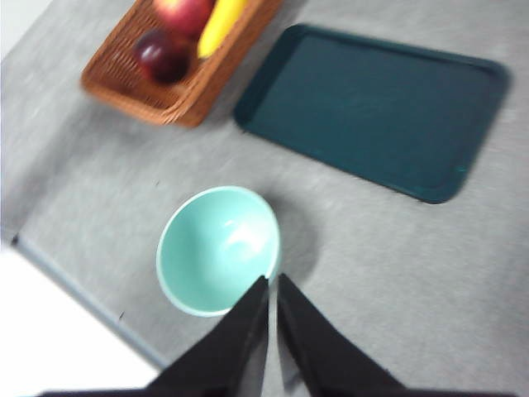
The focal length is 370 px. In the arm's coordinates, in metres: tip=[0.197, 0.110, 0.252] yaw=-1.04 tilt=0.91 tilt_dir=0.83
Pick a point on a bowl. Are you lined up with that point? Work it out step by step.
Bowl: pixel (220, 249)
Spot straight below the gripper: (366, 353)
Gap right in the picture ≈ -0.138 m
Gap up in the picture ≈ 0.103 m
Picture right, in the arm's axes = (cos(yaw), sin(yaw)) = (cos(-1.04), sin(-1.04)) = (0.506, -0.862)
Picture up, in the arm's axes = (-sin(yaw), cos(yaw)) = (0.862, 0.506)
Move = gap right × picture right + gap up × picture up = -0.138 × (0.506, -0.862) + 0.103 × (0.862, 0.506) = (0.019, 0.171) m
Goal = tip + move = (0.197, 0.110) + (0.019, 0.171) = (0.216, 0.281) m
Distance to move = √(0.019² + 0.171²) = 0.172 m
Lined up (within 0.02 m)? 0.172 ≥ 0.02, so no
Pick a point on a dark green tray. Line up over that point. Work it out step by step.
Dark green tray: pixel (375, 107)
Spot straight below the gripper: (366, 353)
Gap right in the picture ≈ 0.038 m
Gap up in the picture ≈ 0.241 m
Picture right, in the arm's axes = (cos(yaw), sin(yaw)) = (cos(-1.04), sin(-1.04)) = (0.506, -0.862)
Picture up, in the arm's axes = (-sin(yaw), cos(yaw)) = (0.862, 0.506)
Move = gap right × picture right + gap up × picture up = 0.038 × (0.506, -0.862) + 0.241 × (0.862, 0.506) = (0.227, 0.089) m
Goal = tip + move = (0.197, 0.110) + (0.227, 0.089) = (0.424, 0.199) m
Distance to move = √(0.227² + 0.089²) = 0.244 m
Lined up to begin with (within 0.02 m)? 0.244 ≥ 0.02, so no
